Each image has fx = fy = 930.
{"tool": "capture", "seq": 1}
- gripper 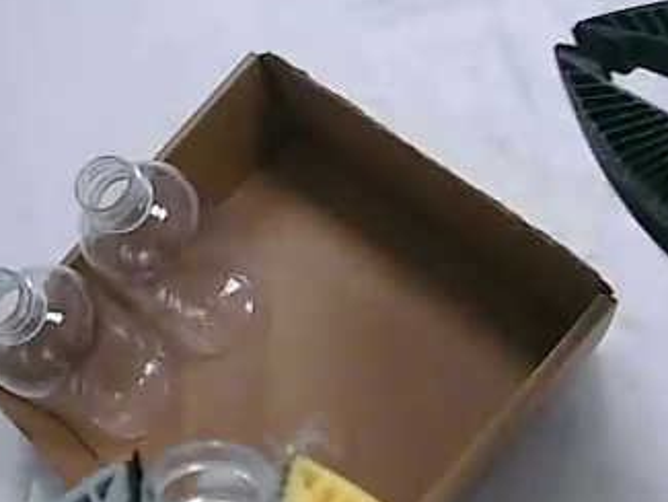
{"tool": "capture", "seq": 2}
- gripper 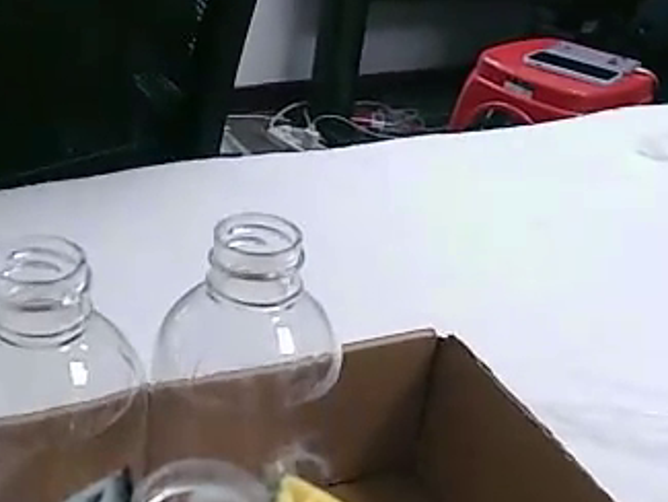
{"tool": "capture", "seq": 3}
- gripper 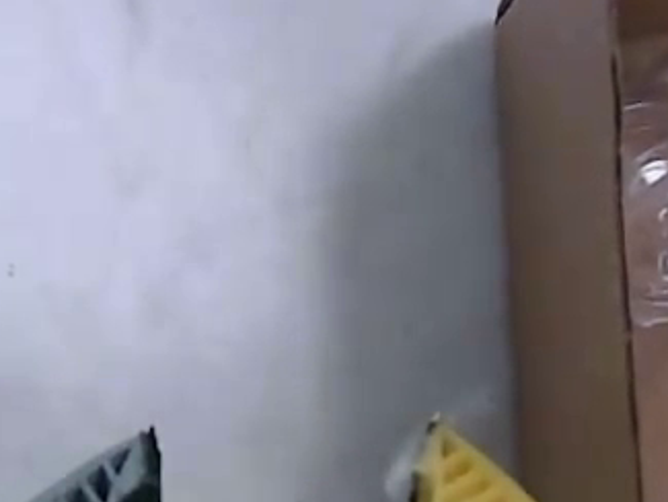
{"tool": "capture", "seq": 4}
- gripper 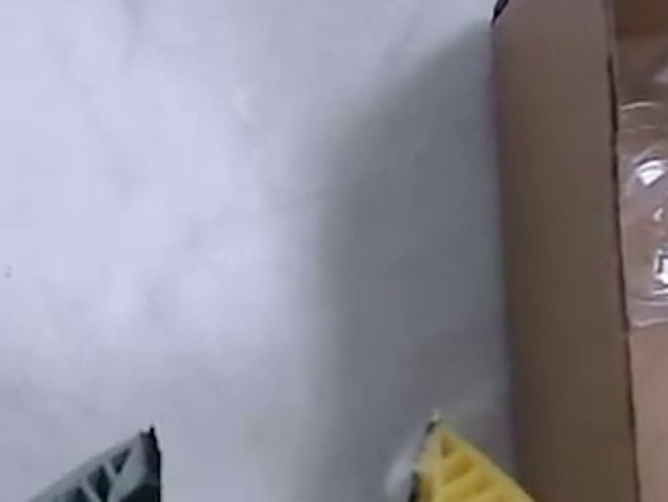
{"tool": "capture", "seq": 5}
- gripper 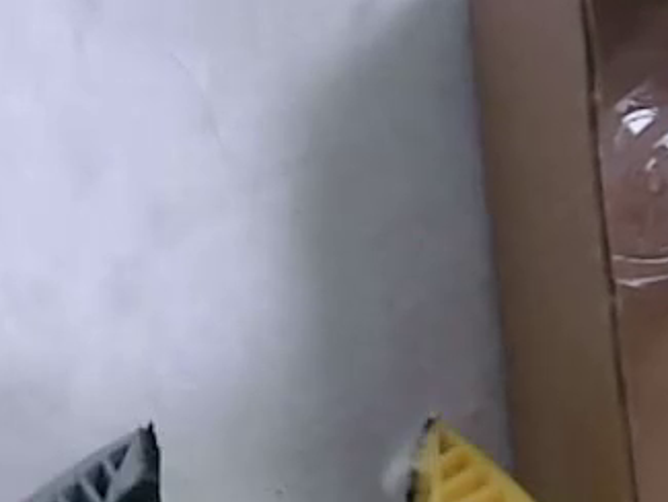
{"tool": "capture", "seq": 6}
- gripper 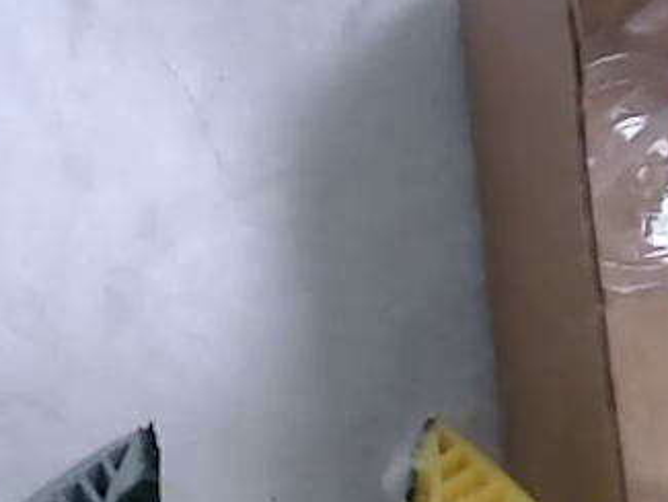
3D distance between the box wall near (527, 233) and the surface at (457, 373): 1.4 inches.
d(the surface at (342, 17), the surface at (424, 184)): 1.3 inches.
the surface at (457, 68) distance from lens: 6.6 inches.
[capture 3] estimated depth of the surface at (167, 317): 6.5 inches.
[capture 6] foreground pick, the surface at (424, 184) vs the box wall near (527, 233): The box wall near (527, 233).
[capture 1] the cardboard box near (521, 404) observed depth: 11.4 inches.
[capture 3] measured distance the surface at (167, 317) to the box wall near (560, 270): 2.6 inches.
